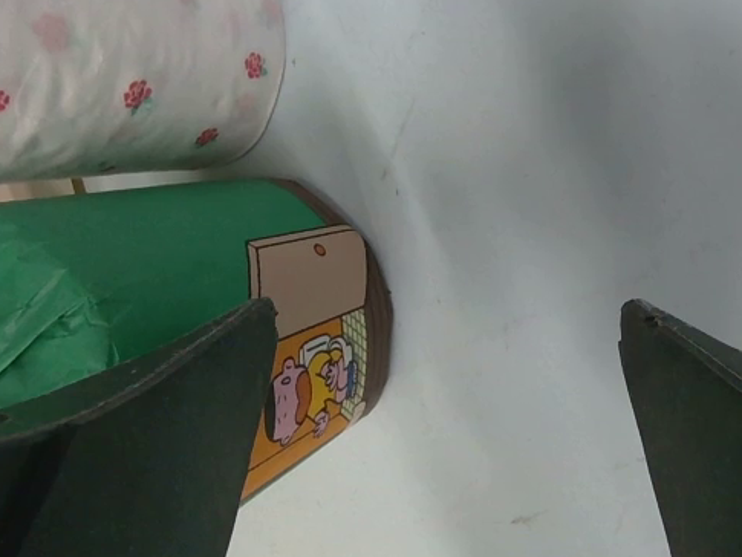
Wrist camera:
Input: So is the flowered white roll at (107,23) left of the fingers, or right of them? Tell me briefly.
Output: Left, no doubt.
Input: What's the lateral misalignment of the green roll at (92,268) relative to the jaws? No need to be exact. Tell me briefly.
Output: Probably 0.08 meters to the left.
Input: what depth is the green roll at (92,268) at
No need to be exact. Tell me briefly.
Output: Somewhere near 0.14 meters.
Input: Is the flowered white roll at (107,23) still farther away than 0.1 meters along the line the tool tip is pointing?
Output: no
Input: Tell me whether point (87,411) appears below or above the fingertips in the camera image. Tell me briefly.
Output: Point (87,411) appears below the fingertips in the camera image.
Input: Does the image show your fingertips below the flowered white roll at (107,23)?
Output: Yes.
